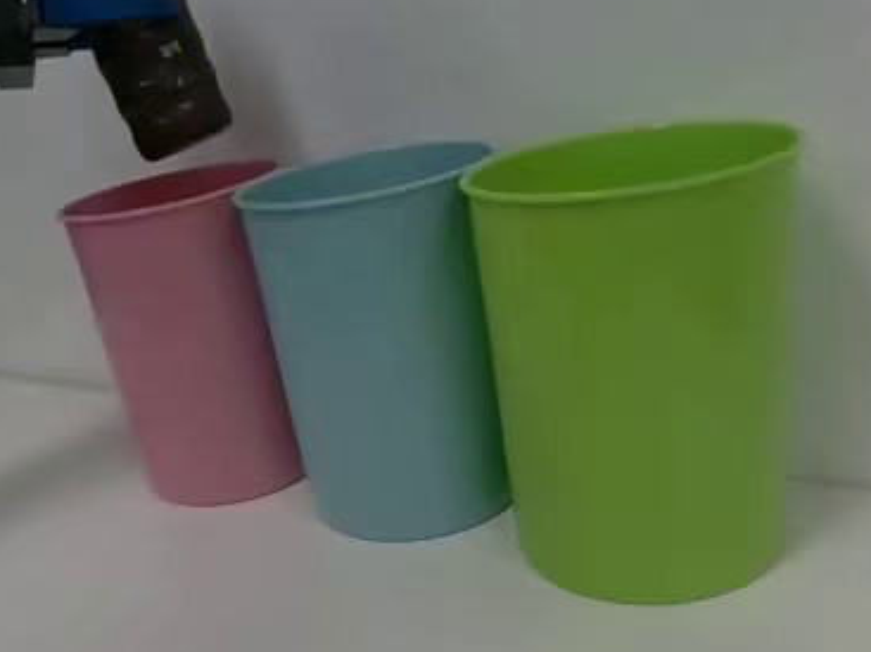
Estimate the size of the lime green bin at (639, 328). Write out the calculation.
Real span ≈ 24.5 cm
Edges: (631, 131), (631, 601)
Span in the image = 601 − 131 = 470 px
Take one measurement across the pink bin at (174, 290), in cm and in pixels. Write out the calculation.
Real span ≈ 24.0 cm
Edges: (166, 174), (196, 504)
Span in the image = √((196 − 166)² + (504 − 174)²) = 331 px
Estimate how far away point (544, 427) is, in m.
0.45
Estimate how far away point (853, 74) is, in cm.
43.1
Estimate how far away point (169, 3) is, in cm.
50.0
